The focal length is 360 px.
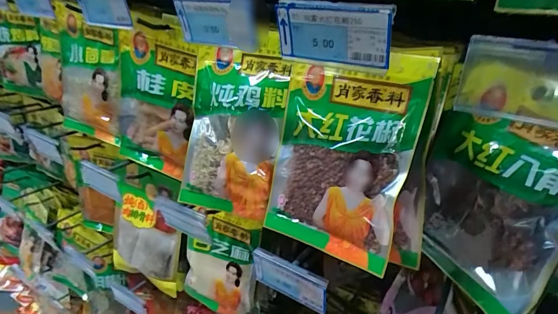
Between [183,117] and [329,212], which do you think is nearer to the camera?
[329,212]

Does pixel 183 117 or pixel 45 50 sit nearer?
pixel 183 117

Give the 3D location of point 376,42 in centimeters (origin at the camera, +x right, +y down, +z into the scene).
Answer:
(6.3, -7.4, 23.2)

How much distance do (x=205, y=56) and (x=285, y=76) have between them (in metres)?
0.102

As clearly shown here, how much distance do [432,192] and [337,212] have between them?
11.4 centimetres

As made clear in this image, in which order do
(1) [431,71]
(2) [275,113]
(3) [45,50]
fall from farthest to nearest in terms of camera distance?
(3) [45,50] → (2) [275,113] → (1) [431,71]

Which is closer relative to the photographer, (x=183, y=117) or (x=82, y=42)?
(x=183, y=117)

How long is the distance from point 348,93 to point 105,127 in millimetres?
406

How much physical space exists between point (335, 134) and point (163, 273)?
0.429 meters

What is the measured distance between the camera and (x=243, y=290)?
505mm

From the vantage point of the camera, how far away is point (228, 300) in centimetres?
51.7

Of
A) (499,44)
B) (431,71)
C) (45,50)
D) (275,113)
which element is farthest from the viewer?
(45,50)

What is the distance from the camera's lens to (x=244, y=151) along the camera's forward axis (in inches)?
14.87

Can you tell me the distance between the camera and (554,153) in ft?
0.834

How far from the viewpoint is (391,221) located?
28.9 cm

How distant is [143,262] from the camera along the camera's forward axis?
603 mm

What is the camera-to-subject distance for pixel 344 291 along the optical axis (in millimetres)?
684

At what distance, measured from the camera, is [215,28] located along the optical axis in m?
0.307

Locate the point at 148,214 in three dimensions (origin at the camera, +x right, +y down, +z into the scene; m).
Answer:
(-0.217, 0.096, 0.598)

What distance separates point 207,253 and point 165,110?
211mm

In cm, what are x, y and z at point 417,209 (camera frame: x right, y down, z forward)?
(11.3, 4.2, 29.2)

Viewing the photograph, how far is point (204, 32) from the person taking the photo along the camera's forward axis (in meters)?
0.319

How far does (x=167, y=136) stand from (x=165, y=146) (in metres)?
0.015
